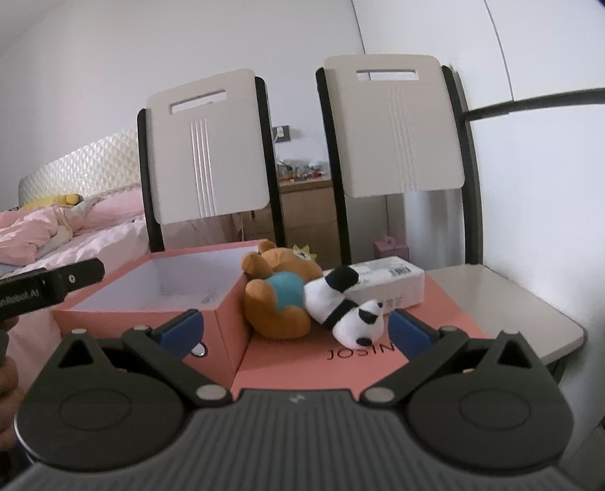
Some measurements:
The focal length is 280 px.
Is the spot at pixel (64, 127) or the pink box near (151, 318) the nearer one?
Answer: pink box near (151, 318)
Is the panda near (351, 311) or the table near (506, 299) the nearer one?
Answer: panda
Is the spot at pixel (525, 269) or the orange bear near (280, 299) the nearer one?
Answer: orange bear near (280, 299)
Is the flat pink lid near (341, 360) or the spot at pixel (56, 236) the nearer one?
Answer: flat pink lid near (341, 360)
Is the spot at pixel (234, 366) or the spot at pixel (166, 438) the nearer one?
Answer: spot at pixel (166, 438)
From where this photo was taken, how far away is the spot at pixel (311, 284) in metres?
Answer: 0.346
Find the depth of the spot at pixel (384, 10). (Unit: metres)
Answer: 0.834
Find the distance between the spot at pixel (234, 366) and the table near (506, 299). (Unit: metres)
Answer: 0.461
